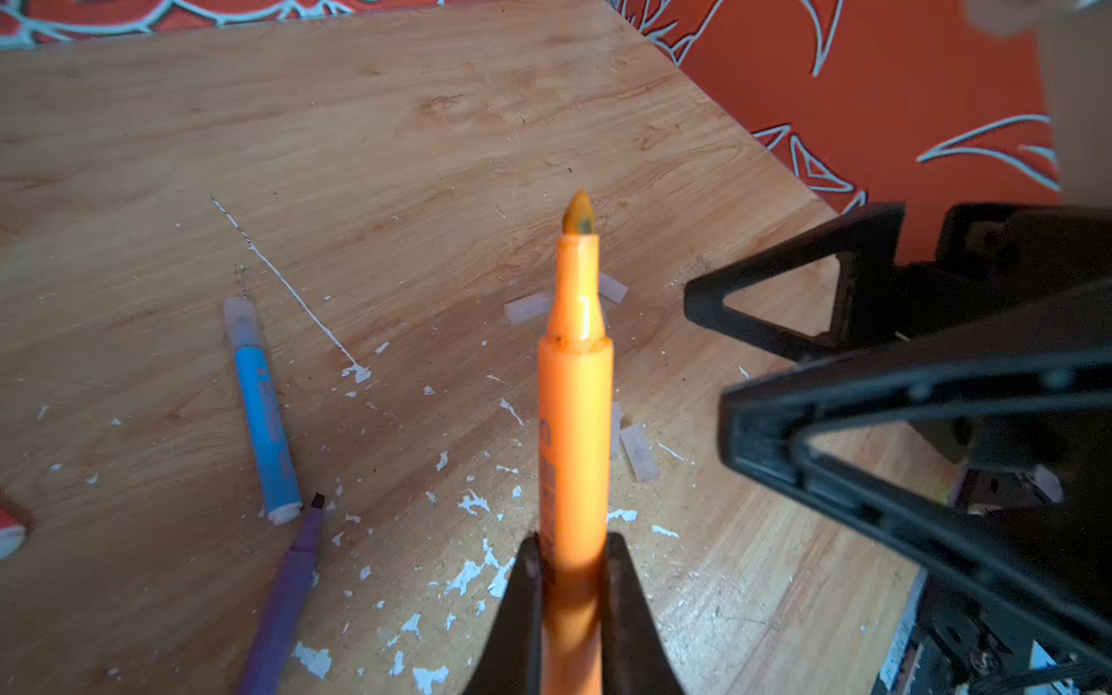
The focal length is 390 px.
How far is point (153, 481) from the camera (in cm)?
20.3
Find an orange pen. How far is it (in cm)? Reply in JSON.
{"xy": [577, 348], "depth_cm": 7.2}
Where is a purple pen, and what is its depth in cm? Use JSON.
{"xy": [272, 645], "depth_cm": 18.0}
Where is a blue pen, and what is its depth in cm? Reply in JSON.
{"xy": [256, 387], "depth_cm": 22.3}
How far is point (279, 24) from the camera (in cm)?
38.7
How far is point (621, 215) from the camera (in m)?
0.386
